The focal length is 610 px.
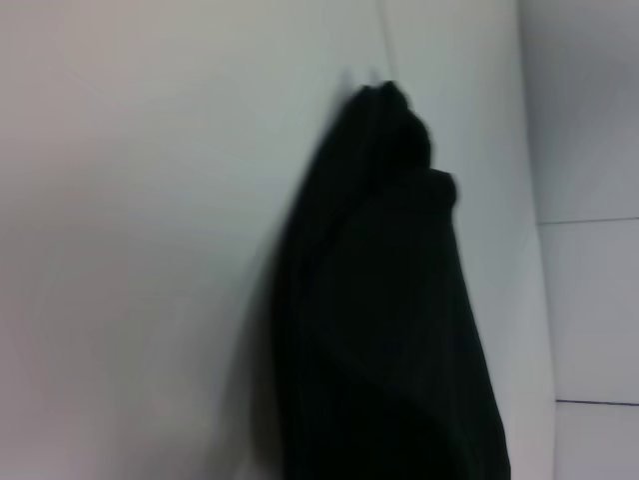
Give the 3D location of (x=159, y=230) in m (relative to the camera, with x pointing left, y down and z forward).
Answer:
(0.038, -0.003, 0.151)

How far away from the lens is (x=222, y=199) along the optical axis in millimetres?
177

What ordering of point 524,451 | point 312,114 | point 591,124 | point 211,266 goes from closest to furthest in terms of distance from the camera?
point 211,266
point 312,114
point 524,451
point 591,124

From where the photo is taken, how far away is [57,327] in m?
0.122

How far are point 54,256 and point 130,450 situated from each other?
0.158 ft

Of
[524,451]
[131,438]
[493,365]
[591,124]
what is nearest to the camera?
[131,438]

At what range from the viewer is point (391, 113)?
0.294 m

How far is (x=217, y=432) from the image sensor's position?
0.169 meters

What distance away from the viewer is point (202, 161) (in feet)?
0.555

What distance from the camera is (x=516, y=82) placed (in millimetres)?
816

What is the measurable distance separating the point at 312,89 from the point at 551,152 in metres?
0.793

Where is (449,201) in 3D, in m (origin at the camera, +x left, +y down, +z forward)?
(-0.064, -0.020, 0.282)

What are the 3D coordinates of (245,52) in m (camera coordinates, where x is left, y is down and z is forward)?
(0.021, -0.061, 0.193)

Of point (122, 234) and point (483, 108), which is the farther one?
point (483, 108)

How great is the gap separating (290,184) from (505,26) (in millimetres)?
630

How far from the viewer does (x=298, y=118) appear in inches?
8.90

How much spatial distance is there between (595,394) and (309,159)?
1118mm

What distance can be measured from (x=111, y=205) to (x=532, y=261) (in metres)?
0.851

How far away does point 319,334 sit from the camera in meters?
0.204

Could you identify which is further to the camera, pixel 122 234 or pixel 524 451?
pixel 524 451

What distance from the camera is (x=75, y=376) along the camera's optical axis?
4.93 inches

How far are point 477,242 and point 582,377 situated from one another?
764 mm

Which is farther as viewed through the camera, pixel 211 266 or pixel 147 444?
pixel 211 266
